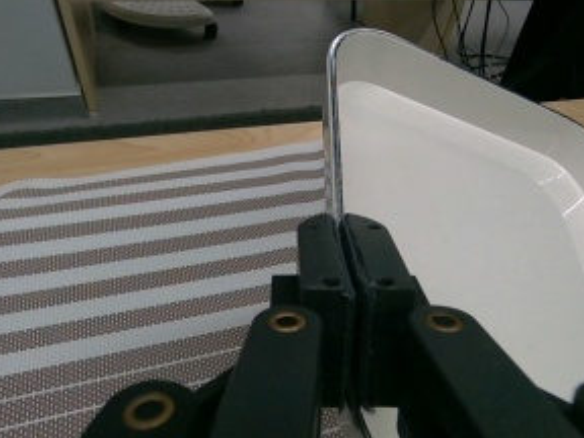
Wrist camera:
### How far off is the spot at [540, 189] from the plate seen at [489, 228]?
6.1 centimetres

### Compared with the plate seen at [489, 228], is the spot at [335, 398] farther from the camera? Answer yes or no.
No

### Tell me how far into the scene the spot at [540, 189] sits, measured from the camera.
23.5 centimetres

